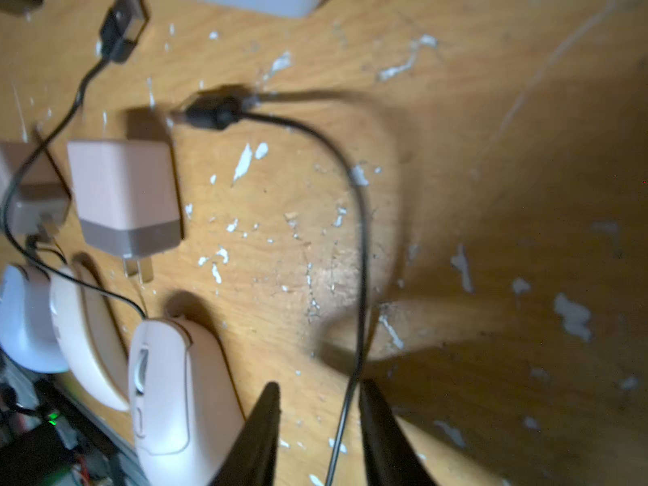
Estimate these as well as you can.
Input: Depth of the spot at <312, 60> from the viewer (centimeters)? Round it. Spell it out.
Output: eight centimetres
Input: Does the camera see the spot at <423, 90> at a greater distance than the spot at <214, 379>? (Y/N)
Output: N
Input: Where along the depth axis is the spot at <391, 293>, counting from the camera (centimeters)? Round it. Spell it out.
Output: nine centimetres
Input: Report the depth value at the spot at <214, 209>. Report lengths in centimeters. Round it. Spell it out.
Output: eleven centimetres
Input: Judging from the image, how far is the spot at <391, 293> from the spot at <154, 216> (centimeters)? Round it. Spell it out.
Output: ten centimetres
